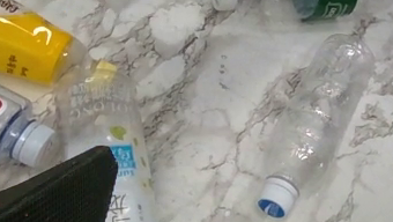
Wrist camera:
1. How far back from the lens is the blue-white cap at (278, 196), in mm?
415 mm
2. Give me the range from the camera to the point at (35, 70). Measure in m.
0.434 m
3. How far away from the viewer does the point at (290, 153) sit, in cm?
44.5 cm
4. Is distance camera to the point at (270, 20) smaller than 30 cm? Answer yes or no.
no
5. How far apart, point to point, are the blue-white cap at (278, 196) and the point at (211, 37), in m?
0.201 m
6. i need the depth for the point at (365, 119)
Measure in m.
0.537 m
